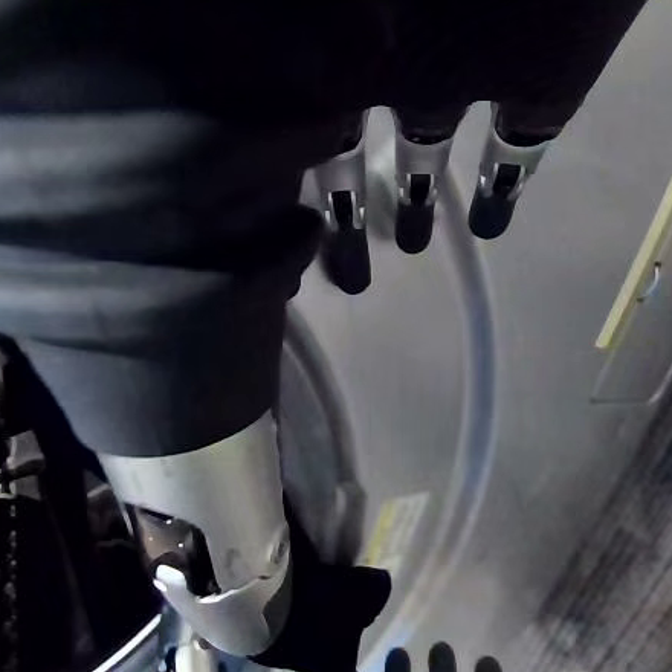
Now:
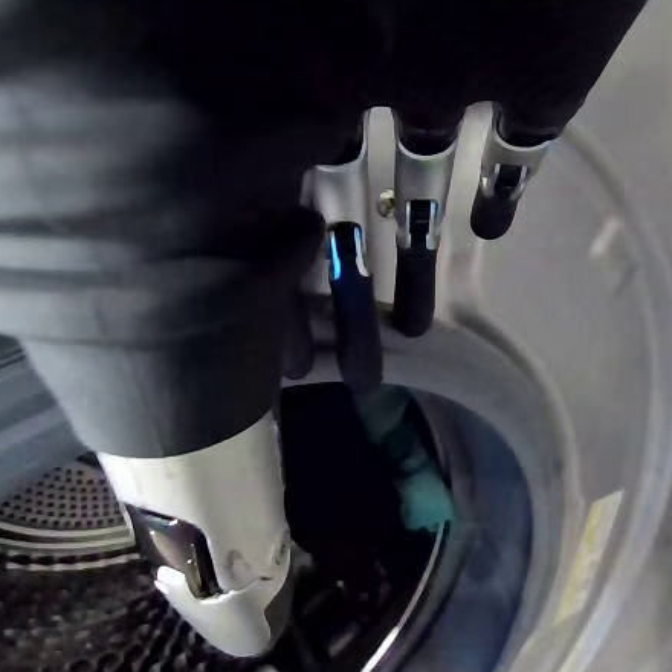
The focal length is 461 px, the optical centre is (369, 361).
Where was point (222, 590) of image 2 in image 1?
on the gripper
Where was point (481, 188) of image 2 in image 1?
on the gripper
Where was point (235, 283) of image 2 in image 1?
on the gripper
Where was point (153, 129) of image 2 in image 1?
on the gripper
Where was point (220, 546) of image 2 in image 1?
on the gripper
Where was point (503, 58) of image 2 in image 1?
on the gripper
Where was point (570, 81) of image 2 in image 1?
on the gripper
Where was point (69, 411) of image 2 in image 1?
on the gripper
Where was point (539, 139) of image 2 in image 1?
on the gripper
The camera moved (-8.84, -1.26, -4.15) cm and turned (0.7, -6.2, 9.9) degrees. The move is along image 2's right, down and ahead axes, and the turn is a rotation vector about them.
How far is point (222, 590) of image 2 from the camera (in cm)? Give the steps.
In image 1: it moves with the camera, so can't triangulate
Estimated depth ≈ 8.4 cm
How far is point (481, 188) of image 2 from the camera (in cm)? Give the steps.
In image 1: it moves with the camera, so can't triangulate
Estimated depth ≈ 12.7 cm
